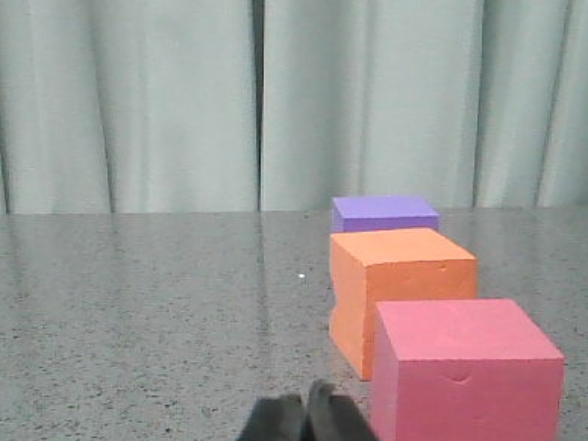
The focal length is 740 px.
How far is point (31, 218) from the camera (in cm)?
69.7
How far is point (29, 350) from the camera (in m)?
0.414
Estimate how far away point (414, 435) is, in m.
0.269
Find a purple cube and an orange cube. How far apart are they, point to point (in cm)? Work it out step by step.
Purple cube: pixel (353, 212), depth ~ 47.0 cm
Orange cube: pixel (394, 262), depth ~ 36.1 cm
Gap in the image plane ~ 3.6 cm
Depth gap = 47.0 - 36.1 = 10.9 cm
Straight-line distance = sqrt(gap in the image plane**2 + depth gap**2) = sqrt(3.6**2 + 10.9**2) = 11.5 cm
